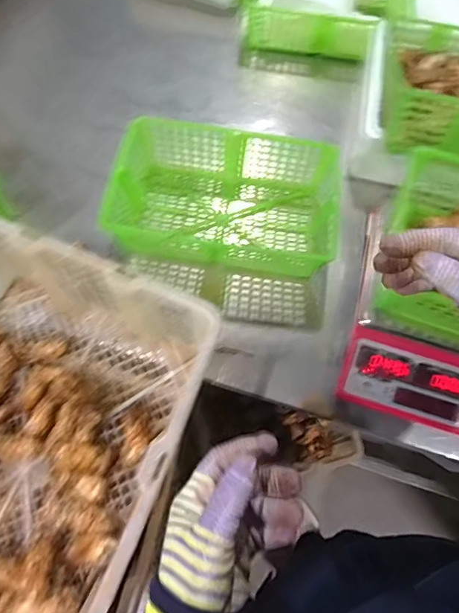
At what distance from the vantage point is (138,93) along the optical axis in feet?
2.68

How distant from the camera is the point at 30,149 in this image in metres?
0.76

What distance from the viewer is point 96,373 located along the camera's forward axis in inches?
23.28

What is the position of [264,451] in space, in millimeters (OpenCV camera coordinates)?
(27, 111, 344)

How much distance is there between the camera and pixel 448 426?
58.5cm

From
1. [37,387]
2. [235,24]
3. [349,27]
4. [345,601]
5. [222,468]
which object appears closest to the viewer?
[222,468]

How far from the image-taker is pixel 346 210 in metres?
0.74

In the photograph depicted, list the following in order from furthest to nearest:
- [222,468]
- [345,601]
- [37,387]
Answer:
[37,387]
[345,601]
[222,468]

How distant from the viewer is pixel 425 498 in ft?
3.76

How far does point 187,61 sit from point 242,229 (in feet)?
1.36

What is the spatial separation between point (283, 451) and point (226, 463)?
2.521ft

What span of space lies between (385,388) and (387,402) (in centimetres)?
1.8

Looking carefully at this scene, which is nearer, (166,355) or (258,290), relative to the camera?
(166,355)

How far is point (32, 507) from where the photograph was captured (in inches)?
21.49

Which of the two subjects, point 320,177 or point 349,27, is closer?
point 320,177

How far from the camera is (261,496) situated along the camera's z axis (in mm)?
350

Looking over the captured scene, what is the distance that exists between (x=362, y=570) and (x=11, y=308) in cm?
55.0

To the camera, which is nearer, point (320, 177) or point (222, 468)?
point (222, 468)

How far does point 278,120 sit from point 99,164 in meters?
0.36

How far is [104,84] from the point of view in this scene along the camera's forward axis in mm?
841

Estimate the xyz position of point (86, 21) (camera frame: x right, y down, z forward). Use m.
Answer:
(-0.363, -0.721, 0.993)

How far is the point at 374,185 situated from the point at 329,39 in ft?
1.04

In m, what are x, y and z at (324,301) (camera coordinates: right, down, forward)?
(0.154, -0.011, 0.684)
